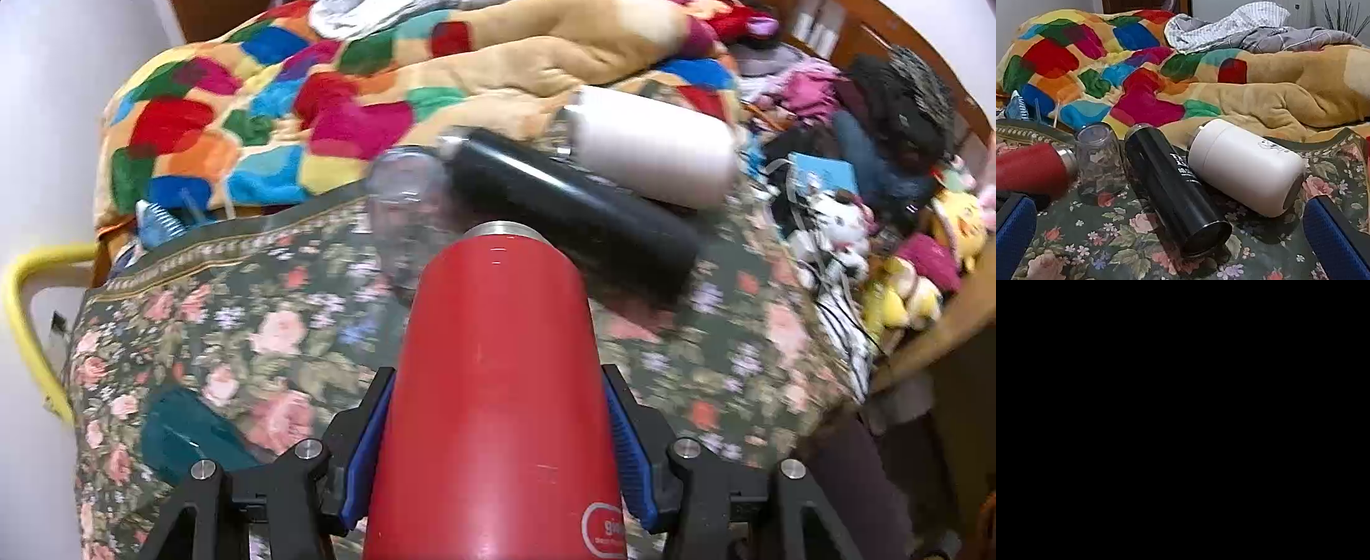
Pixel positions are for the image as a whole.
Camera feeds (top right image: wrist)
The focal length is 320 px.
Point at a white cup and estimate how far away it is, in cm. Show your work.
Pixel: (1244, 166)
Opposite edges: (1230, 197), (1259, 135)
Span in the image = sqrt((1259 - 1230)**2 + (197 - 135)**2) = 68 px
Physical span ~ 8.1 cm
Depth = focal length * physical span / span in the image = 320 * 8.1 / 68 = 38.1 cm
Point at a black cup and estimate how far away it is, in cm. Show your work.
Pixel: (1177, 191)
Opposite edges: (1150, 207), (1194, 174)
Span in the image = sqrt((1194 - 1150)**2 + (207 - 174)**2) = 55 px
Physical span ~ 6.5 cm
Depth = focal length * physical span / span in the image = 320 * 6.5 / 55 = 37.8 cm
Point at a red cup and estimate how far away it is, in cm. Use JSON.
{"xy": [1010, 173], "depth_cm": 27.2}
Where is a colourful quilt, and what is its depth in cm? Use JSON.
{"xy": [1150, 77], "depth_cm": 84.6}
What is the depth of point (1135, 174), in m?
0.457
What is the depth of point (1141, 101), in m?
0.766
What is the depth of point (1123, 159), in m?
0.461
